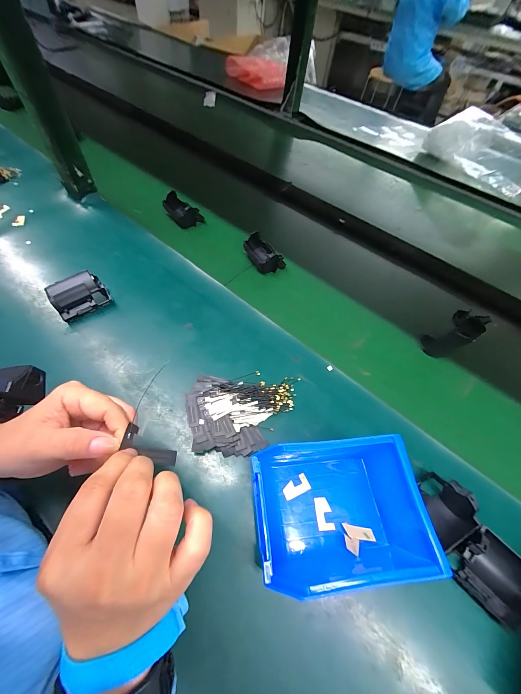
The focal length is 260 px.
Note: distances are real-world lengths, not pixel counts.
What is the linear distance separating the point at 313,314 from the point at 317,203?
0.32m

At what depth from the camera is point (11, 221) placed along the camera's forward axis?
45.4 cm

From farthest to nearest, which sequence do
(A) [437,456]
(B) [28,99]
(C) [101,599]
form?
1. (B) [28,99]
2. (A) [437,456]
3. (C) [101,599]

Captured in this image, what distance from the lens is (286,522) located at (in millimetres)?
265

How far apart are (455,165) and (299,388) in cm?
83.5

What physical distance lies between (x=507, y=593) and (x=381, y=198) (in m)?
0.72

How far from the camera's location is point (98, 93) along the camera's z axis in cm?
77.6

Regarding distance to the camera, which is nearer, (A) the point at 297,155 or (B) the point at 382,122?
(A) the point at 297,155

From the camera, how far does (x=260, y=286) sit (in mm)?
457

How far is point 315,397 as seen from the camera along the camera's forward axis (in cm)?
34.2

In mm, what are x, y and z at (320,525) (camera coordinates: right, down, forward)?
(59, 184, 265)

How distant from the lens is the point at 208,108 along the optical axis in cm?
86.5

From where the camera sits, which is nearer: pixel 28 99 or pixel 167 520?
pixel 167 520

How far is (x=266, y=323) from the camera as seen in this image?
0.39 meters

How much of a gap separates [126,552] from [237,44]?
6.452 feet

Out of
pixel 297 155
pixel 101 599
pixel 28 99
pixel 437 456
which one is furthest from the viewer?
pixel 297 155

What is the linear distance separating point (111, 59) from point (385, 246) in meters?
1.25

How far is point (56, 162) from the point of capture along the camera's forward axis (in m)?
0.43

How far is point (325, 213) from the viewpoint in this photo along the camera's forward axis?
0.58 meters

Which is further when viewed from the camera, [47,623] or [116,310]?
[116,310]

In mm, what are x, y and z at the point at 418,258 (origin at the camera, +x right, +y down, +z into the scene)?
(297, -165, 518)

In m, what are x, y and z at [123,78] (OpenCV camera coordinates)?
(-0.510, -0.985, 0.957)

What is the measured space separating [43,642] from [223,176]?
84.2 cm
